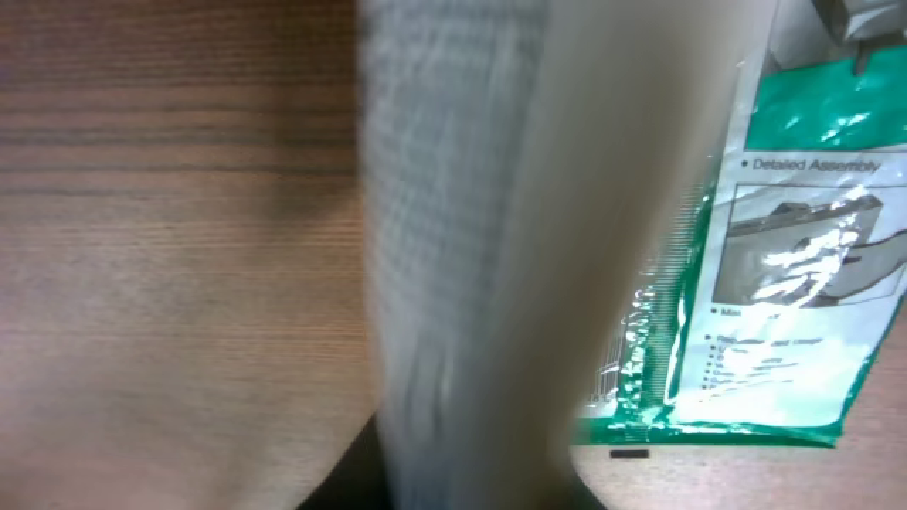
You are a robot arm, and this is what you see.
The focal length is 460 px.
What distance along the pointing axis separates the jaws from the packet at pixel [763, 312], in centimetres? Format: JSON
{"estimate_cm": 5.2}

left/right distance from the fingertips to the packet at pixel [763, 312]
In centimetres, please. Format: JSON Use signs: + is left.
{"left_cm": -9.8}

